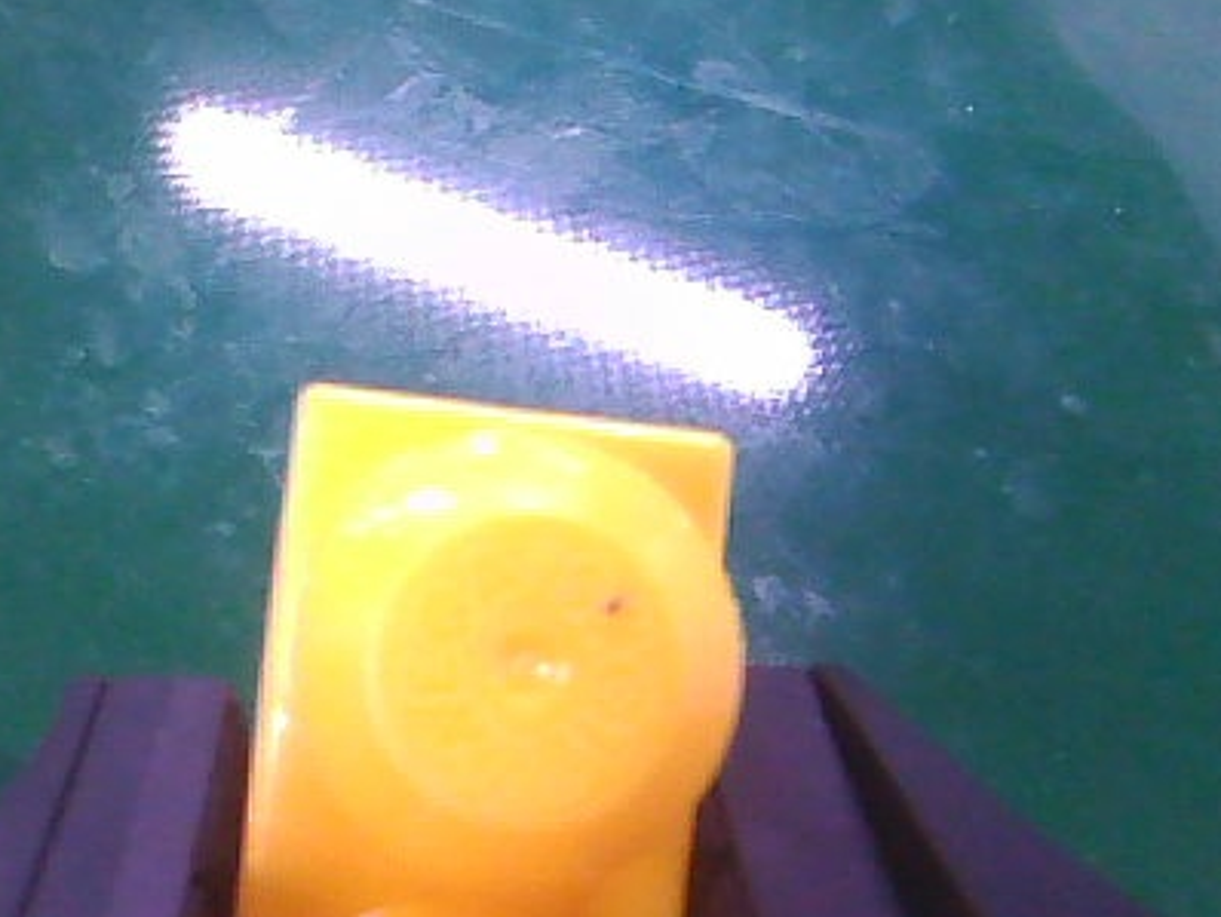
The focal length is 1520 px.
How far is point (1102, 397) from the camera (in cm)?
39.7
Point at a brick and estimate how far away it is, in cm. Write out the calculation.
Position in the image: (504, 676)
Edge pixels: (249, 771), (694, 822)
Size in pixels = sqrt((694 - 249)^2 + (822 - 771)^2) = 448 px
Actual size ≈ 3.0 cm
Depth = focal length * actual size / size in pixels = 1520 * 3.0 / 448 = 10.2 cm
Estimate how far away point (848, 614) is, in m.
0.360
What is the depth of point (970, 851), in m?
0.086
